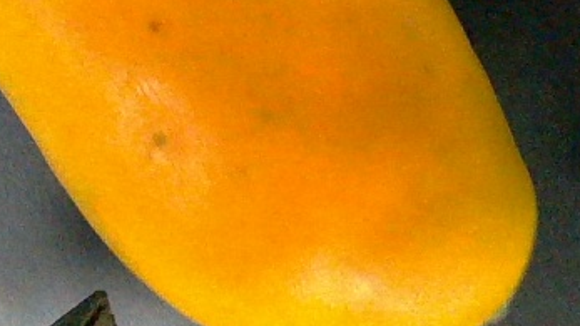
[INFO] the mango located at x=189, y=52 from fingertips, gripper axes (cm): left by 2, then up by 4, then back by 0
